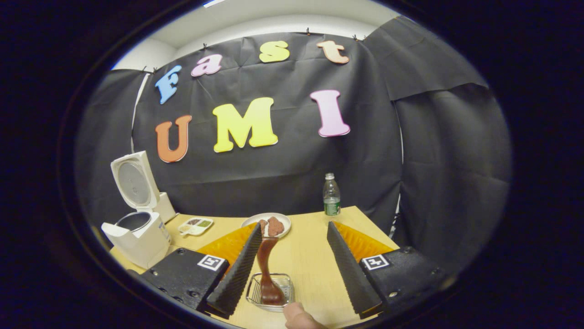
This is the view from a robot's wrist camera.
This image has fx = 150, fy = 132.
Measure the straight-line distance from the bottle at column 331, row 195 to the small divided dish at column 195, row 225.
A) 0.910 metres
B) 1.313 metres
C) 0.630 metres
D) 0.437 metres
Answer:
C)
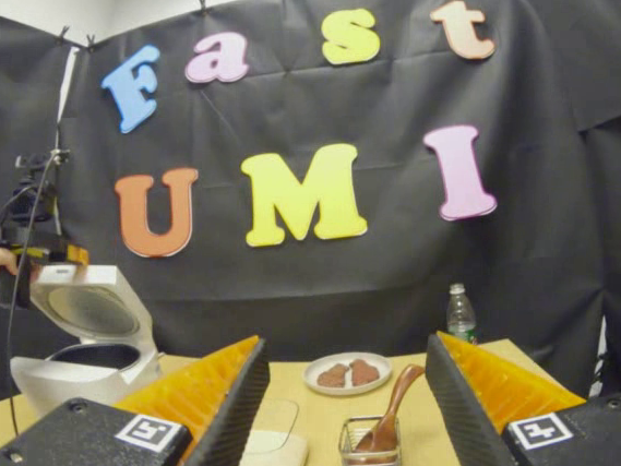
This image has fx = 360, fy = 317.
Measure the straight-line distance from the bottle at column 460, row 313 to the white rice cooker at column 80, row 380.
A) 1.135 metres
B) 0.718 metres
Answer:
B)
